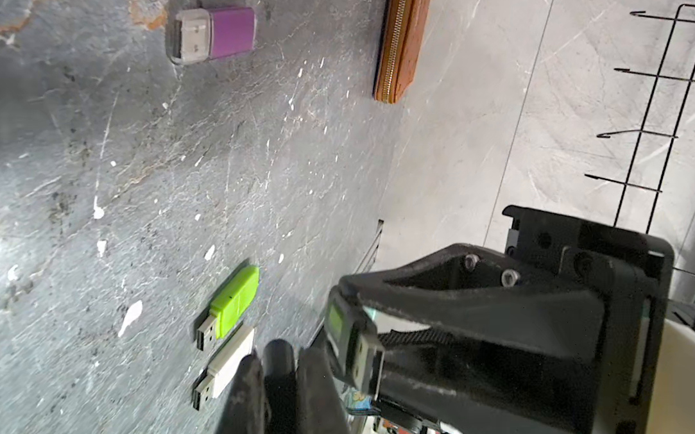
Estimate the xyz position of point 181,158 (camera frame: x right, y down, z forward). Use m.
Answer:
(-0.065, -0.021, 0.160)

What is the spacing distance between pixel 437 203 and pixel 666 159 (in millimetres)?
328

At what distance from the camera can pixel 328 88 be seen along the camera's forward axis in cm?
31.0

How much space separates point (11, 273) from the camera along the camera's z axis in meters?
0.104

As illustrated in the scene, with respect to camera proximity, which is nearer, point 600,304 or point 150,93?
point 150,93

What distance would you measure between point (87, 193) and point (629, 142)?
77.2 cm

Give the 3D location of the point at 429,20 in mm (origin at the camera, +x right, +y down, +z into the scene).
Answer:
(140, -320, 734)

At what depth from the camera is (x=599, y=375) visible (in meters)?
0.157

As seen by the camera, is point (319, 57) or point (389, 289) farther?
point (319, 57)

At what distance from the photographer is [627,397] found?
6.36 inches

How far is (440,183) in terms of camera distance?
0.812 metres

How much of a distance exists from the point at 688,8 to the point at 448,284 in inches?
27.13

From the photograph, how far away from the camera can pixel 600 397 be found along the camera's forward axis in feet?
0.519

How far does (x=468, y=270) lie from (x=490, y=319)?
38 millimetres

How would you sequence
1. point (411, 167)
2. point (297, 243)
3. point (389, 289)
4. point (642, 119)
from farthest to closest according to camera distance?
point (411, 167), point (642, 119), point (297, 243), point (389, 289)

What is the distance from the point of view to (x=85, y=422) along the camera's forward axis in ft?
0.511

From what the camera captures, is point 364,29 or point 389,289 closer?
point 389,289

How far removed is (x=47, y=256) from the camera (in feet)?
0.371

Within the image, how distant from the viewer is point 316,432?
0.078 meters

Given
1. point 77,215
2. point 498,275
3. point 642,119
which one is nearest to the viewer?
point 77,215

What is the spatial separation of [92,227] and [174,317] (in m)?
0.077

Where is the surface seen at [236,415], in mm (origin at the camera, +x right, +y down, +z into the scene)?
(-20, 32, 81)
